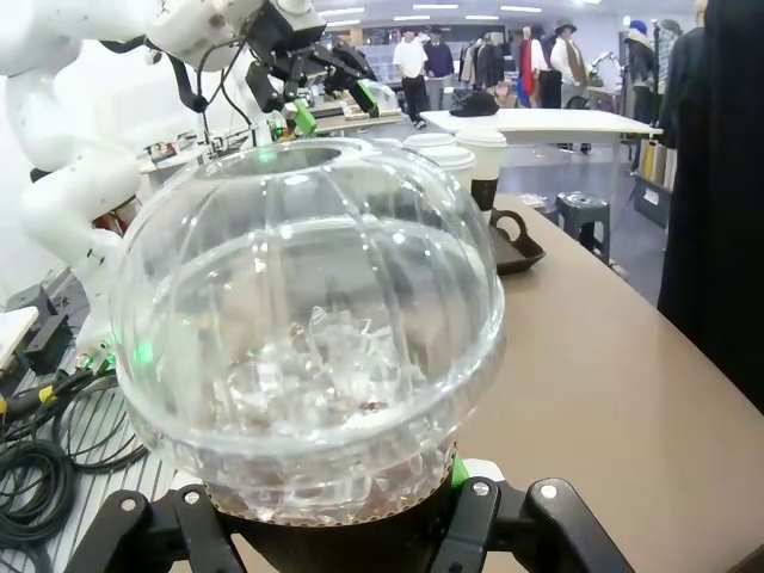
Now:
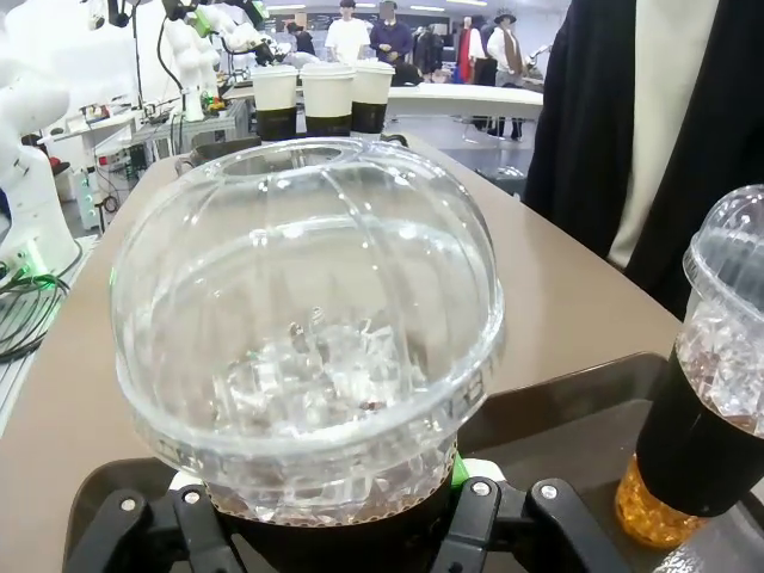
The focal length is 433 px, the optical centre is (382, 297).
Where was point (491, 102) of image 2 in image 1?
[572, 130]
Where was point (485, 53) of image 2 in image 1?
[548, 65]
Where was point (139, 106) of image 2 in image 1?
[205, 141]
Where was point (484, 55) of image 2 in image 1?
[547, 67]
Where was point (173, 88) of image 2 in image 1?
[240, 122]
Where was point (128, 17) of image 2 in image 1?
[208, 100]
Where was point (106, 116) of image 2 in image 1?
[173, 153]
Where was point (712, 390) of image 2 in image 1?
out of view
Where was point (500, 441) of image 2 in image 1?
out of view
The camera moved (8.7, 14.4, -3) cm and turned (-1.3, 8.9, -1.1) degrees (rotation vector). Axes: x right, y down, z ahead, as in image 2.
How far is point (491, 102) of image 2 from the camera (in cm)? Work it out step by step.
In image 1: (572, 130)
Lens distortion: too large to triangulate
Estimated depth ≈ 191.2 cm
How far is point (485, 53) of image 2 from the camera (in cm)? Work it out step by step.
In image 1: (548, 65)
Lens distortion: too large to triangulate
Estimated depth ≈ 484.6 cm
